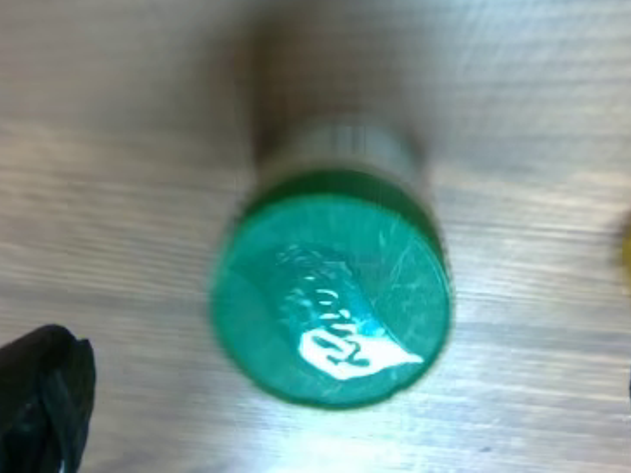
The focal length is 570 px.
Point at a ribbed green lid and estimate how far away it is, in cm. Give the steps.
Pixel: (331, 309)
Endpoints: (331, 170), (331, 406)
Apparent size = 406 - 170 = 236 px
Physical size ≈ 7.1 cm
Distance from the camera = focal length · physical size / apparent size = 570 · 7.1 / 236 = 17.1 cm
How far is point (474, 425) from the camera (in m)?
0.275
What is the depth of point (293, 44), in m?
0.225
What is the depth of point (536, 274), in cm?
25.0
